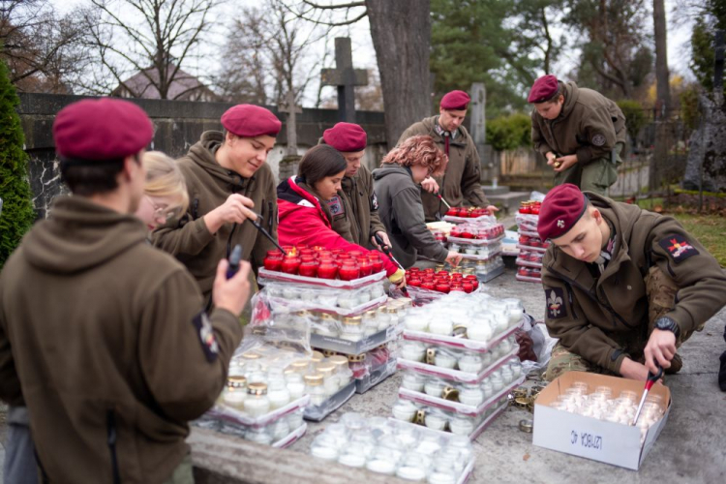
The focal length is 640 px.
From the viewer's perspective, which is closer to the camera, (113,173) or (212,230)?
(113,173)

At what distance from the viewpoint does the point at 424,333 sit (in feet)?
10.2

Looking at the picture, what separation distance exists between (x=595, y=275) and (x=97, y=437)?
8.89 ft

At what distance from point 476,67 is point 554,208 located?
869 inches

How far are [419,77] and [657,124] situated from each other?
489 cm

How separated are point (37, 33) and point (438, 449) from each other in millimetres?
6188

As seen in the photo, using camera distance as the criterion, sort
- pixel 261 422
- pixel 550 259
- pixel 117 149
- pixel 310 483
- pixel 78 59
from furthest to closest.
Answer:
pixel 78 59 → pixel 550 259 → pixel 261 422 → pixel 310 483 → pixel 117 149

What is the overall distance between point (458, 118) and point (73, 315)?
5531mm

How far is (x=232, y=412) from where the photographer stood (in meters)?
2.90

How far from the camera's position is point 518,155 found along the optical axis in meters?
19.9

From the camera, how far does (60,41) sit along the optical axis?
24.3 feet

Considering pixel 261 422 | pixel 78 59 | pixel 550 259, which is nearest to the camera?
pixel 261 422

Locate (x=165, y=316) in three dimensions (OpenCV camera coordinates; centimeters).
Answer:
(-54, 20, 174)

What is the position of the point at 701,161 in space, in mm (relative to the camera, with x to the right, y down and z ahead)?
(5499, -1314, 10438)

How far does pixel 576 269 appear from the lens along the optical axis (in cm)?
356

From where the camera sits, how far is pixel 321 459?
263cm

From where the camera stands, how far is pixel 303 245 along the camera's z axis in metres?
4.33

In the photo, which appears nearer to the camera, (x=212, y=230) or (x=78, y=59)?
(x=212, y=230)

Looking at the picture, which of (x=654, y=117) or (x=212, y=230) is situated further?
(x=654, y=117)

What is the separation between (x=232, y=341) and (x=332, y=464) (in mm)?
854

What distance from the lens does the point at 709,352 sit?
14.6 feet

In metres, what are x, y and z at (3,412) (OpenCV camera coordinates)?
(-2.35, 1.11, 4.19)

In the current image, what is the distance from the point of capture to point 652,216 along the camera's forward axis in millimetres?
3561
